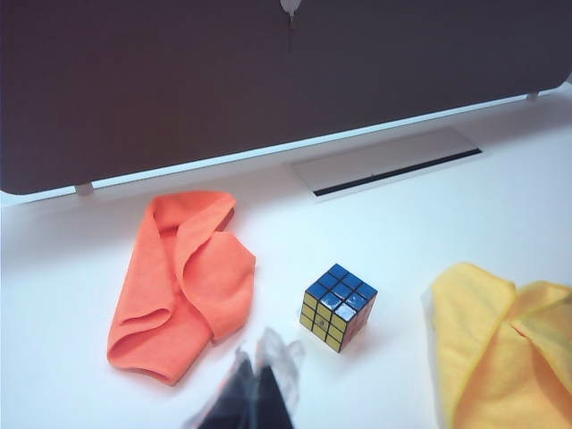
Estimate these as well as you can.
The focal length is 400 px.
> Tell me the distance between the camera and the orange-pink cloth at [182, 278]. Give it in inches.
17.5 inches
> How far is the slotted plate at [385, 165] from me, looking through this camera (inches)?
28.5 inches
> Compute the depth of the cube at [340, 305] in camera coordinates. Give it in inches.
16.5 inches
